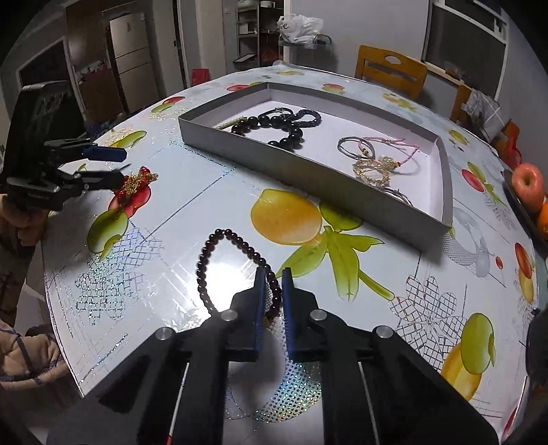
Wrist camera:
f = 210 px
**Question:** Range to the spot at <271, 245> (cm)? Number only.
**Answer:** 14.9

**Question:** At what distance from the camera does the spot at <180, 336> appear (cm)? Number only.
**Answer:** 6.8

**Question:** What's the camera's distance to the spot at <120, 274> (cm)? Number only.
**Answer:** 12.9

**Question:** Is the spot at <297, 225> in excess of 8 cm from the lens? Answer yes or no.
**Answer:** Yes.

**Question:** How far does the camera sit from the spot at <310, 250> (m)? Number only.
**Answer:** 0.146

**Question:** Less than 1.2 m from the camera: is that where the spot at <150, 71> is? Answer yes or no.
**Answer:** No.

